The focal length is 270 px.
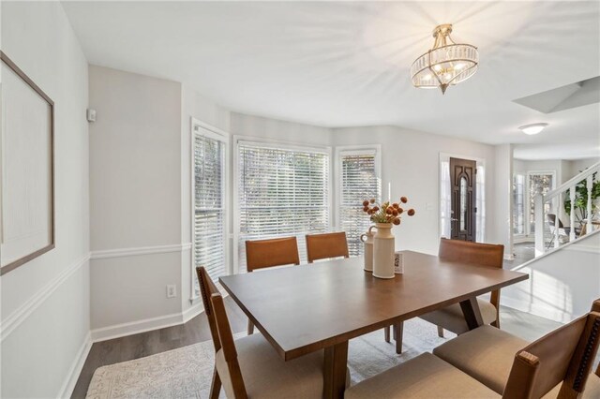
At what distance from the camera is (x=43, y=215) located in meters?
1.41

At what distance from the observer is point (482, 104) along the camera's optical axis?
3268 mm

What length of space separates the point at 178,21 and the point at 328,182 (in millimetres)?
3014

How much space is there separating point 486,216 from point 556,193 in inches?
105

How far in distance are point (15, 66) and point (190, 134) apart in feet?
5.67

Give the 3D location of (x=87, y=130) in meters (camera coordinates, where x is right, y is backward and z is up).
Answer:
(-1.82, -2.31, 0.59)

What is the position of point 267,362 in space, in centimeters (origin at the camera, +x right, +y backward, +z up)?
(-15, -128, -77)

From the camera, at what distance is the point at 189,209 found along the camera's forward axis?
2.82 m

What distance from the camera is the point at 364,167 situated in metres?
4.29

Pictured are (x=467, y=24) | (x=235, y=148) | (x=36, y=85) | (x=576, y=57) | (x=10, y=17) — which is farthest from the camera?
(x=235, y=148)

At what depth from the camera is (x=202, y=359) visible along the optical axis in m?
2.13

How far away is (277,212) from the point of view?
154 inches

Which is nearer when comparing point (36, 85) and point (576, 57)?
point (36, 85)

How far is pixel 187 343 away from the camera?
236 cm

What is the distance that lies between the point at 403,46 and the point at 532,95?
6.98 feet

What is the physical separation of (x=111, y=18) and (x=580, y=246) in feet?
14.8

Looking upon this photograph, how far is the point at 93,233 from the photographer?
2.35m

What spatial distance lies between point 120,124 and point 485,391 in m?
3.09

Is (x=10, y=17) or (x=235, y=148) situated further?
(x=235, y=148)

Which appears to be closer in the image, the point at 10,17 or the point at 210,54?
the point at 10,17

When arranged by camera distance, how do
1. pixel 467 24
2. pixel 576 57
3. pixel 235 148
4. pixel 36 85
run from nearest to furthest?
pixel 36 85 < pixel 467 24 < pixel 576 57 < pixel 235 148

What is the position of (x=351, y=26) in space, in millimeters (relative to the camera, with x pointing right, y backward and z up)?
(337, -1781, 1140)

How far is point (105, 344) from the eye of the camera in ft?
7.62
